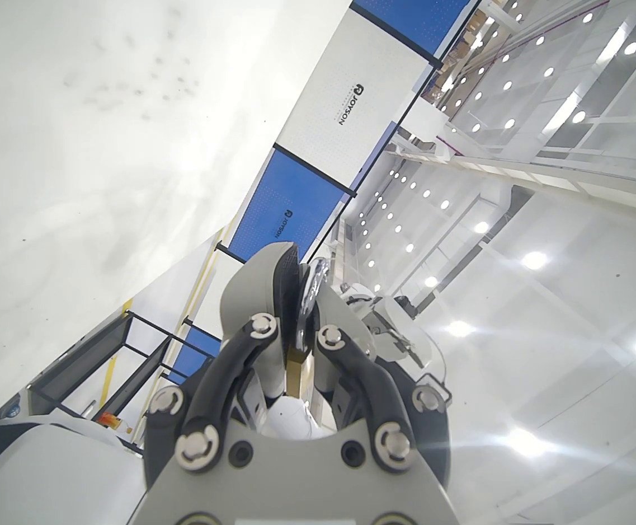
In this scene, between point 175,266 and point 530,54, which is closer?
point 175,266

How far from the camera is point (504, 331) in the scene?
22.437ft

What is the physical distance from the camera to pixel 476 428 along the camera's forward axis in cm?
626.9

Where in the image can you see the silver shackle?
(312, 287)

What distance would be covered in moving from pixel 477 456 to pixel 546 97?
10703mm

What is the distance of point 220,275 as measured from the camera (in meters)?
4.03

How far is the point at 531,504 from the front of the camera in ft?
15.58

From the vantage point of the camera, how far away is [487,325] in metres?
7.30

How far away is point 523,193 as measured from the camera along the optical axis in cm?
826.2

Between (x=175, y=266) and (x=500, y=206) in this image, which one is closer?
(x=175, y=266)

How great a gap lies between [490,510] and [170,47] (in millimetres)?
8255

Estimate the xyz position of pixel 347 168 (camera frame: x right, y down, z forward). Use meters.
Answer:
(0.326, -1.039, 2.994)

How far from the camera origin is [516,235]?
784.7 cm

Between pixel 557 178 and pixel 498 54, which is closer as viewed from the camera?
pixel 557 178

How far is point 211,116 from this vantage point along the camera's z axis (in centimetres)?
27.6

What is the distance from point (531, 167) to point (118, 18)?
9923mm

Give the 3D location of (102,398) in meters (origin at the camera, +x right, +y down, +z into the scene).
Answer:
(-2.195, 1.382, 2.477)

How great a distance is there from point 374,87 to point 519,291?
6.89 m
